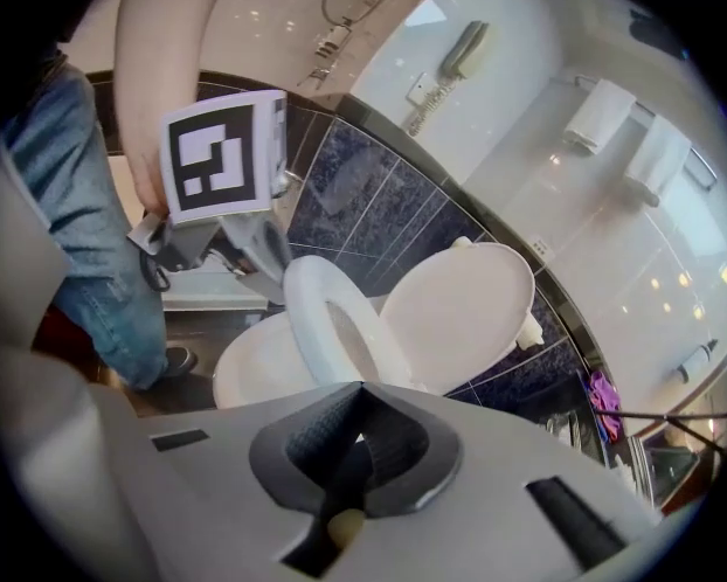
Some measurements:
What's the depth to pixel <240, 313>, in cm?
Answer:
75cm
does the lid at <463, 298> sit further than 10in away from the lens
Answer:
Yep
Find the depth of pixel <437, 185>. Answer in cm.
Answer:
60cm
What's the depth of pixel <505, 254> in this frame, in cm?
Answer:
38cm
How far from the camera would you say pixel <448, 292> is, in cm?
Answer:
48cm
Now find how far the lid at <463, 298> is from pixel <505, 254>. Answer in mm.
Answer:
165mm
